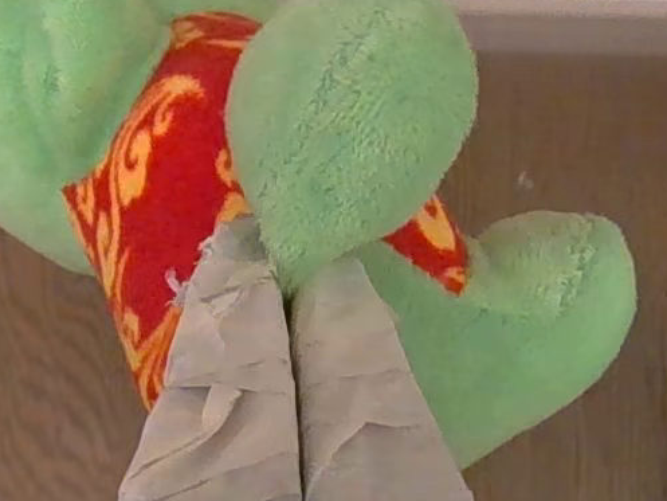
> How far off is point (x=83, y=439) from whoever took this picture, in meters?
About 0.655 meters from the camera.
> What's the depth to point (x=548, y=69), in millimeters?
Around 770 millimeters.
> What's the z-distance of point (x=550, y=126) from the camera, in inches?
About 29.8 inches from the camera.
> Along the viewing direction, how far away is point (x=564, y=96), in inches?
Somewhere near 30.1 inches.
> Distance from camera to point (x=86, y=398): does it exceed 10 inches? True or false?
true
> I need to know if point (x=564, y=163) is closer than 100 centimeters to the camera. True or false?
true
